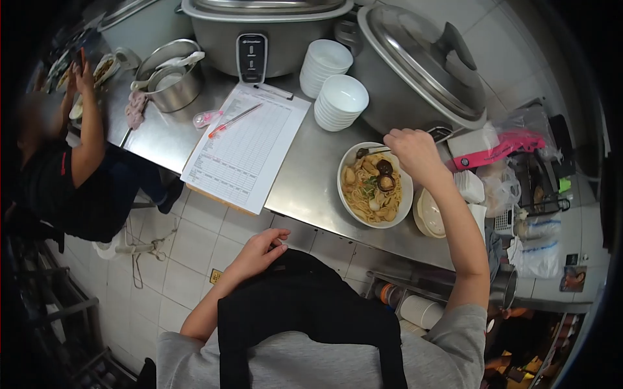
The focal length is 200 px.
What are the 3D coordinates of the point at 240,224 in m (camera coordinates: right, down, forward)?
(-0.445, 0.136, 1.188)

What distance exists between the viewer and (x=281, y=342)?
0.582 ft

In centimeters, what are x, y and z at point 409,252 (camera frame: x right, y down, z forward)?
(28.8, 14.9, 52.7)

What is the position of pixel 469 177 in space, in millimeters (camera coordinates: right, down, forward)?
(542, -85, 524)

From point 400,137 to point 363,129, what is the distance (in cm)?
30.9

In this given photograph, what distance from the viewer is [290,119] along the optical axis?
479 mm

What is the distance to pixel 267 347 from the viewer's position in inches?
6.77

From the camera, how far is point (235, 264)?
0.33 metres

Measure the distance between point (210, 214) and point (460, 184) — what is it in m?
1.31

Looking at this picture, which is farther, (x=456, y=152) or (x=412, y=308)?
(x=412, y=308)

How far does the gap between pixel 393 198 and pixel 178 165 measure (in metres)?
0.53

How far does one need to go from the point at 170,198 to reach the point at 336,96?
115.1cm

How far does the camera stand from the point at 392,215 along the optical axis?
46.4 centimetres

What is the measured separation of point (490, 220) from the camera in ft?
2.11

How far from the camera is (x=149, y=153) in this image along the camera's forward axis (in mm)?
379

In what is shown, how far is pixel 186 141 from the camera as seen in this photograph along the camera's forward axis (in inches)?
15.87

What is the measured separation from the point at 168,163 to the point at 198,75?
0.835ft

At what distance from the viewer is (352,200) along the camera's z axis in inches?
18.42

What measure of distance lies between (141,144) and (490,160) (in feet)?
3.50
